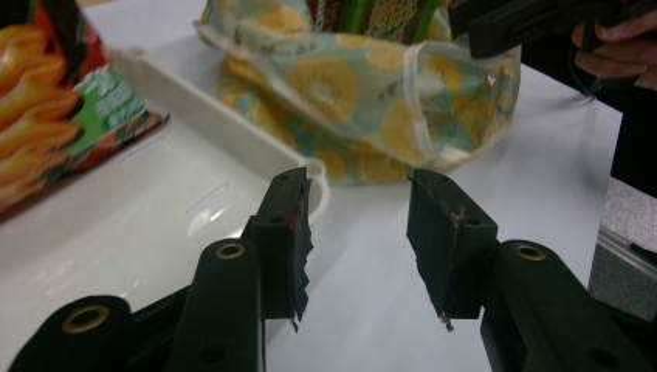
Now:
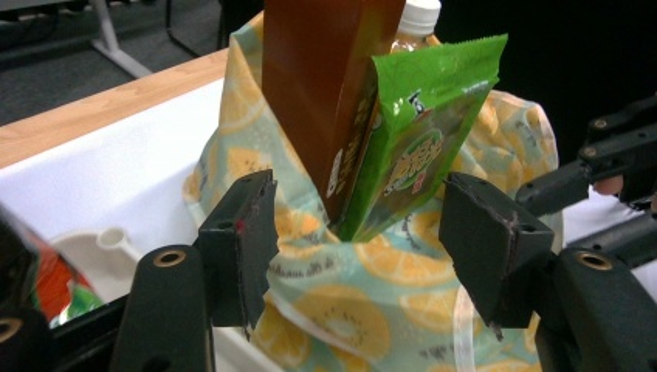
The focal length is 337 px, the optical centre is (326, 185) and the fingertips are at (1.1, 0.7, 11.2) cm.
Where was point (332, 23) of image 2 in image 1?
out of view
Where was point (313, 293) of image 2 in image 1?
[299, 63]
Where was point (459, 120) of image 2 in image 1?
out of view
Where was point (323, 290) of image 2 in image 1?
[306, 61]
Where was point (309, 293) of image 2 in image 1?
[295, 64]
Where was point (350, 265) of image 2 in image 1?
[329, 47]
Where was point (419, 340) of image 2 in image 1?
[378, 83]
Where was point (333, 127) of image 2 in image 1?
out of view
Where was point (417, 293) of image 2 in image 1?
[378, 50]
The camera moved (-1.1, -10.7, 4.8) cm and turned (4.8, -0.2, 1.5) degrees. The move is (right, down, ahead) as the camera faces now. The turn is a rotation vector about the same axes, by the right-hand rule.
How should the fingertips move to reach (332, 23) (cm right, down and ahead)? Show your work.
In image 1: out of view, so can't triangulate
Estimated depth: about 14.9 cm
Right of the camera = (x - centre x) * depth / focal length = (332 - 326) * 14.9 / 337 = 0.3 cm
Down from the camera = (y - centre y) * depth / focal length = (23 - 185) * 14.9 / 337 = -7.2 cm
Offset = (right, down, depth) - fingertips = (0.3, -7.2, 14.9) - (1.1, 0.7, 11.2) = (-0.8, -7.9, 3.7) cm
Would closing now pinch that exact spot? no
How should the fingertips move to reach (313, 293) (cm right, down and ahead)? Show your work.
In image 1: (299, 63)
Lens distortion: small
Without the rotation = (299, 63) rotated by (-4.8, 0.2, -1.5) degrees = (298, 95)
Parallax in y = 95 - 293 = -198 px
Pixels from centre = 95 - 185 = -90 px
Depth = (focal length * move down - pixels from centre * move ahead) / parallax = (337 * (-10.7) - (-90) * 4.8) / (-198) = (-3605.9 - (-432)) / (-198) = -3173.9 / (-198) = 16.0 cm
Right of the camera = (x - centre x) * depth / focal length = (313 - 326) * 16.0 / 337 = -0.6 cm
Down from the camera = (y - centre y) * depth / focal length = (293 - 185) * 16.0 / 337 = 5.1 cm
Offset = (right, down, depth) - fingertips = (-0.6, 5.1, 16.0) - (1.1, 0.7, 11.2) = (-1.7, 4.4, 4.8) cm
Would closing now pinch that exact spot? no
